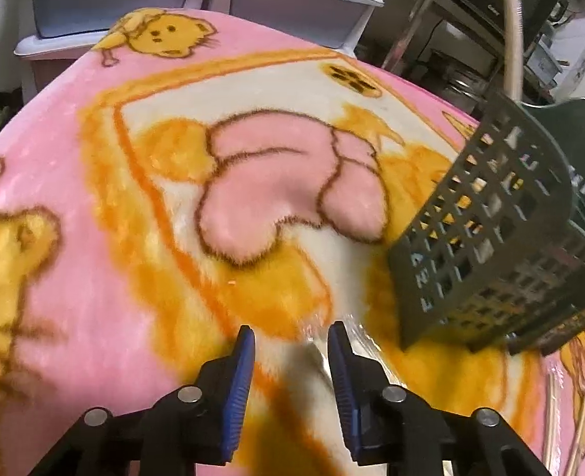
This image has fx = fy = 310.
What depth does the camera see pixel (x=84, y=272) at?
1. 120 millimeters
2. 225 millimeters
1

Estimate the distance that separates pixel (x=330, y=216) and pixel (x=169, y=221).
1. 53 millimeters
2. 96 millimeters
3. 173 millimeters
2

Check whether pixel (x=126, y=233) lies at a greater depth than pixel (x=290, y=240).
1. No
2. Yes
1

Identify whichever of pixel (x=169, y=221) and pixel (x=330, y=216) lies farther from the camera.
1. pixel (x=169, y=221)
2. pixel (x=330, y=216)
2

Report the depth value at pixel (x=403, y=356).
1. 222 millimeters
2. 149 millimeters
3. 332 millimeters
2

